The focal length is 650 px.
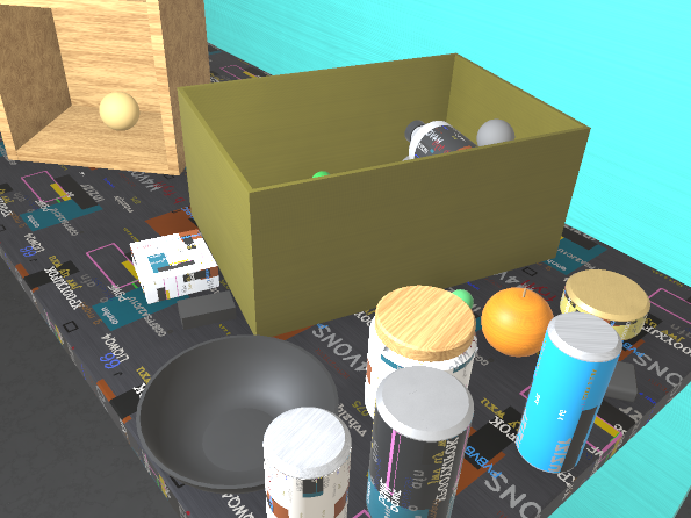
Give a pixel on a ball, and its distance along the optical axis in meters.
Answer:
(119, 110), 0.957 meters

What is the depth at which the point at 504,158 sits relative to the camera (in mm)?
659

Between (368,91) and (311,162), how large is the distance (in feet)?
0.391

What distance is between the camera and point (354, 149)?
887 mm

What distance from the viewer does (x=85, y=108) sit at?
1.060 meters

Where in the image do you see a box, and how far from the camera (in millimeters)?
[174,265], 697 millimeters

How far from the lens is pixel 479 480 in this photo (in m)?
0.527

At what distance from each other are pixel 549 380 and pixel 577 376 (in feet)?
0.077

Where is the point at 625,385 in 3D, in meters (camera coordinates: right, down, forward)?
(0.257, 0.116, 0.599)

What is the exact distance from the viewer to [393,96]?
86.7cm

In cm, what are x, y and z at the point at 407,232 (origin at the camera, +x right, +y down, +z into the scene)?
(6.2, -2.7, 65.7)

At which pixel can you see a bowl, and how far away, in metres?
[227, 408], 0.572 metres

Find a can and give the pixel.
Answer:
(607, 300)

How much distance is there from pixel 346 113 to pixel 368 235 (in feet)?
0.894

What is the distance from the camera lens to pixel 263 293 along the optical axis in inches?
24.35

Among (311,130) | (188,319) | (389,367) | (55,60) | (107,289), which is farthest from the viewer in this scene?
(55,60)

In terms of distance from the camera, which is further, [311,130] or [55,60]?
[55,60]

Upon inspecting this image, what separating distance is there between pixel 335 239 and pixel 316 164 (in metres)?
0.277

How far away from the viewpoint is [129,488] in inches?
60.75

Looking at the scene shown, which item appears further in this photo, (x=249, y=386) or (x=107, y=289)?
(x=107, y=289)

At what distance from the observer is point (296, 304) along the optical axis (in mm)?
646
